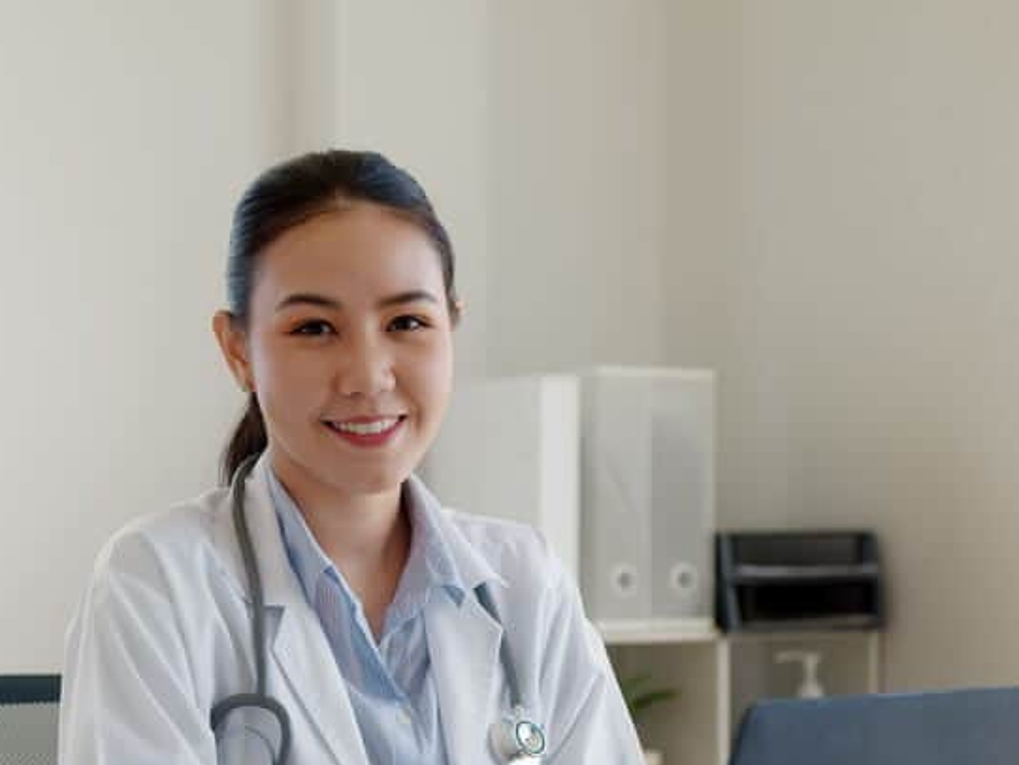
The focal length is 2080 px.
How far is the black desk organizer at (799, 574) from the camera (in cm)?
371.1
